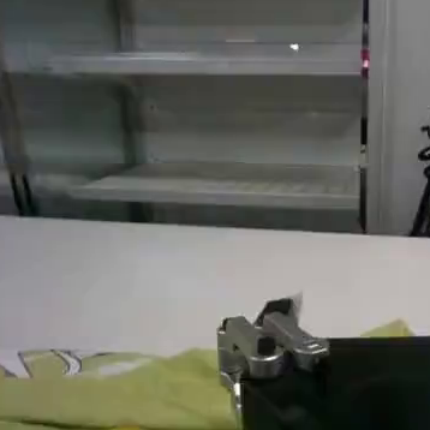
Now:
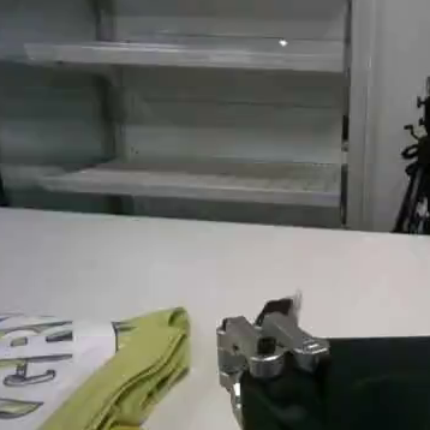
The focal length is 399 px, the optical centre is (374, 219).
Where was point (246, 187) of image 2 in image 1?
[265, 192]
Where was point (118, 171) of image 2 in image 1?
[139, 178]
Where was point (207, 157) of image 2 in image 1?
[225, 163]
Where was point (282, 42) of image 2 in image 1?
[295, 47]
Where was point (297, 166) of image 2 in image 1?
[314, 170]
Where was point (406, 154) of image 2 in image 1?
[423, 155]
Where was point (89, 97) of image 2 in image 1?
[110, 107]
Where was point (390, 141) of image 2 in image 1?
[408, 142]
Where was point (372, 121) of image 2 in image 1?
[388, 124]
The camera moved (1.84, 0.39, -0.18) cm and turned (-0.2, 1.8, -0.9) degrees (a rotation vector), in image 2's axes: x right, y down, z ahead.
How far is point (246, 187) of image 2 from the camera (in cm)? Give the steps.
In image 1: (265, 192)
Lens distortion: small
Without the rotation = (265, 192) rotated by (0.2, -1.8, 0.9) degrees = (252, 189)
Parallax in x = 252 − 246 = 6 px, too small to triangulate
Estimated depth ≈ 115.7 cm
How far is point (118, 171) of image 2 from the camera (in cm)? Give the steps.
In image 1: (139, 178)
Lens distortion: small
Without the rotation = (139, 178) rotated by (0.2, -1.8, 0.9) degrees = (122, 172)
Parallax in x = 122 − 118 = 4 px, too small to triangulate
Estimated depth ≈ 127.4 cm
